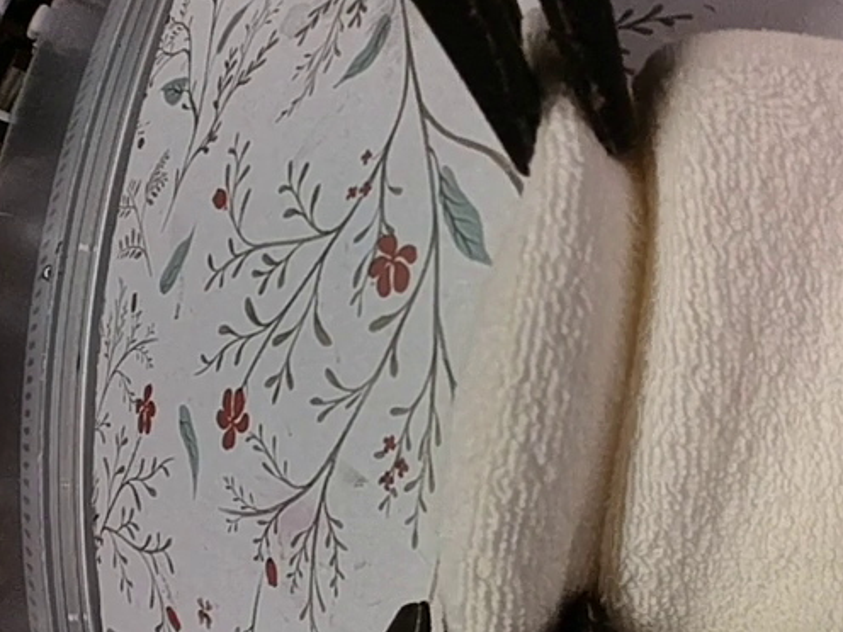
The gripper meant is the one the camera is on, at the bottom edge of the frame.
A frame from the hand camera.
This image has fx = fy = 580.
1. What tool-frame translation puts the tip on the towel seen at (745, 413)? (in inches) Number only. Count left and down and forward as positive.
[-1.4, -1.6, 0.2]
